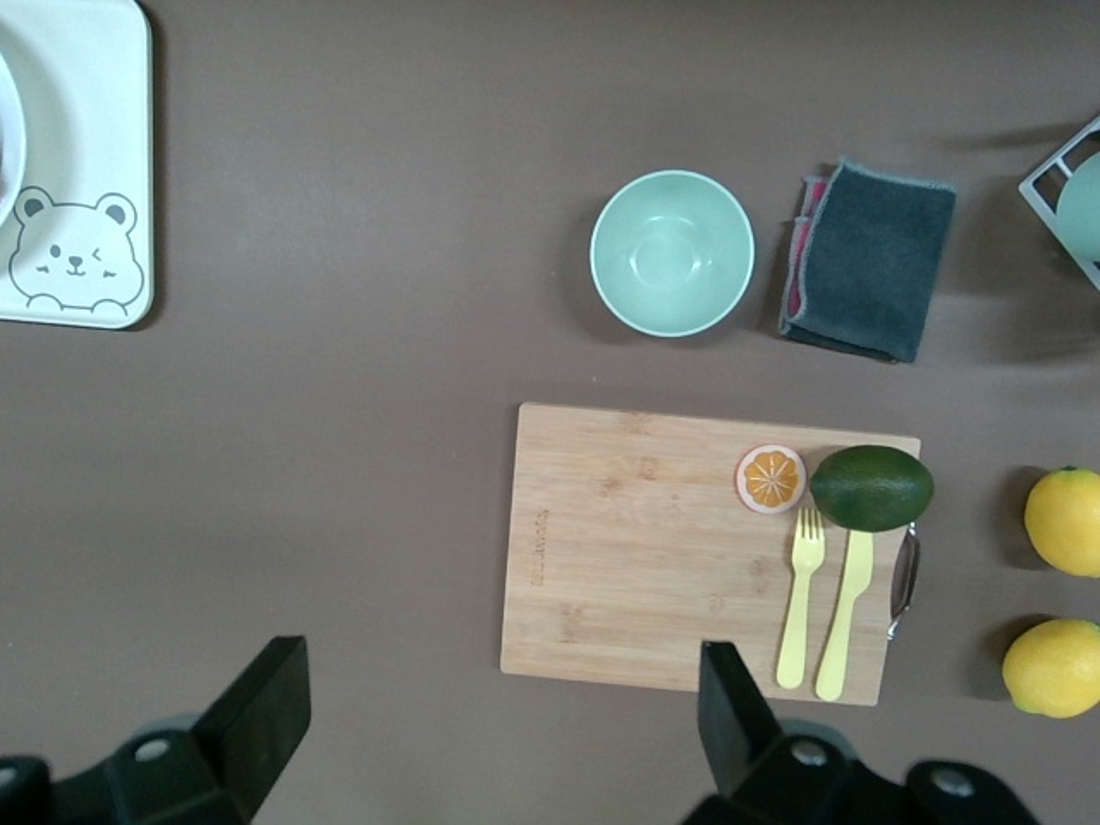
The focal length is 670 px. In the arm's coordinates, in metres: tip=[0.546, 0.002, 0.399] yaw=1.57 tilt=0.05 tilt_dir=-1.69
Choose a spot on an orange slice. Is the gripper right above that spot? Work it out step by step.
Orange slice: at (769, 480)
Spot straight below the gripper: (559, 435)
Gap right in the image ≈ 0.172 m
Gap up in the image ≈ -0.039 m
Image right, in the arm's axes = (cos(yaw), sin(yaw)) = (cos(1.57), sin(1.57)) = (0.001, 1.000)
Image up, in the arm's axes = (-sin(yaw), cos(yaw)) = (-1.000, 0.001)
Move = gap right × image right + gap up × image up = 0.172 × (0.001, 1.000) + (-0.039) × (-1.000, 0.001) = (0.039, 0.172) m
Target = tip + move = (0.546, 0.002) + (0.039, 0.172) = (0.585, 0.174) m
Distance to move = √(0.039² + 0.172²) = 0.176 m
Lined up (within 0.02 m)? 0.176 ≥ 0.02, so no
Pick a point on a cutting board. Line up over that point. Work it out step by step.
Cutting board: at (640, 557)
Spot straight below the gripper: (559, 435)
Gap right in the image ≈ 0.067 m
Gap up in the image ≈ -0.106 m
Image right, in the arm's axes = (cos(yaw), sin(yaw)) = (cos(1.57), sin(1.57)) = (0.001, 1.000)
Image up, in the arm's axes = (-sin(yaw), cos(yaw)) = (-1.000, 0.001)
Move = gap right × image right + gap up × image up = 0.067 × (0.001, 1.000) + (-0.106) × (-1.000, 0.001) = (0.106, 0.067) m
Target = tip + move = (0.546, 0.002) + (0.106, 0.067) = (0.652, 0.069) m
Distance to move = √(0.106² + 0.067²) = 0.125 m
Lined up to begin with (within 0.02 m)? 0.125 ≥ 0.02, so no
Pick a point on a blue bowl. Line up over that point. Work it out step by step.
Blue bowl: at (671, 253)
Spot straight below the gripper: (559, 435)
Gap right in the image ≈ 0.091 m
Gap up in the image ≈ 0.145 m
Image right, in the arm's axes = (cos(yaw), sin(yaw)) = (cos(1.57), sin(1.57)) = (0.001, 1.000)
Image up, in the arm's axes = (-sin(yaw), cos(yaw)) = (-1.000, 0.001)
Move = gap right × image right + gap up × image up = 0.091 × (0.001, 1.000) + 0.145 × (-1.000, 0.001) = (-0.145, 0.091) m
Target = tip + move = (0.546, 0.002) + (-0.145, 0.091) = (0.401, 0.093) m
Distance to move = √((-0.145)² + 0.091²) = 0.171 m
Lined up to begin with (within 0.02 m)? 0.171 ≥ 0.02, so no
